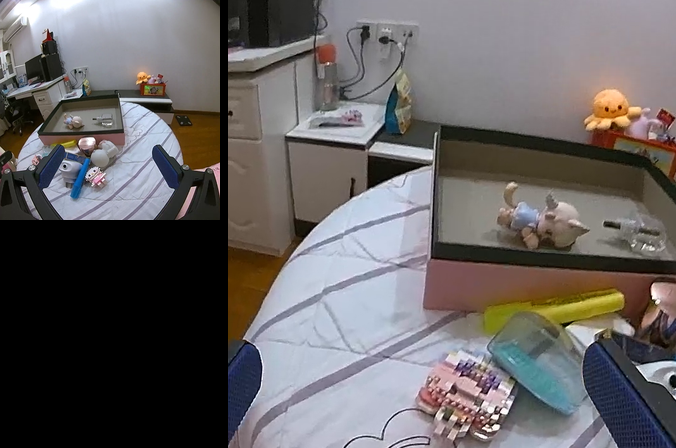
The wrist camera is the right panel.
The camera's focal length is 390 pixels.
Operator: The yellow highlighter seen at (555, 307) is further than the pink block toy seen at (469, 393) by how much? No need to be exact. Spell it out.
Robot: Six centimetres.
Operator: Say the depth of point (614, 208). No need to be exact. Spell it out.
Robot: Forty-four centimetres.
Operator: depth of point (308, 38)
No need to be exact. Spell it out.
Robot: One hundred twenty-eight centimetres.
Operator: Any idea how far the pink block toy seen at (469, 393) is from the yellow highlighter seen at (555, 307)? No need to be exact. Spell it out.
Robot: Nine centimetres.
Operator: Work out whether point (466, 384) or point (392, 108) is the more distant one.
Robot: Point (392, 108).
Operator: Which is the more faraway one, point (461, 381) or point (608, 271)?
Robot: Point (608, 271).
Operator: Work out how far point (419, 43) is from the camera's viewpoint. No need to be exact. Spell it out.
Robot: One hundred thirty-seven centimetres.
